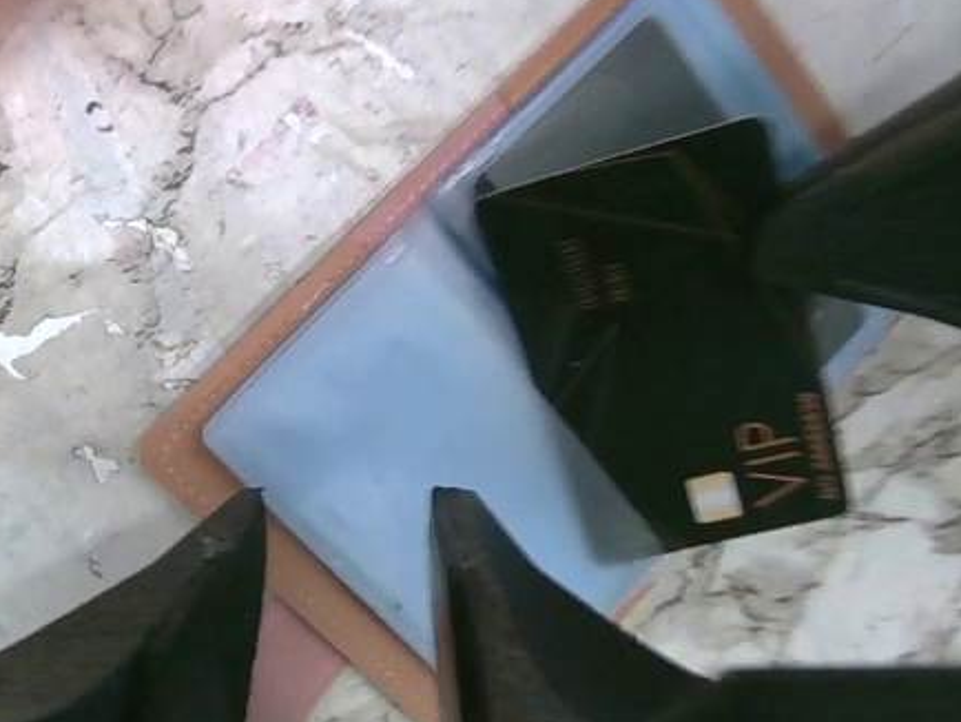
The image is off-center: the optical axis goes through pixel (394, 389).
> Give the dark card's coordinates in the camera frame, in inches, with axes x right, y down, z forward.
(2.0, -0.3, 7.2)
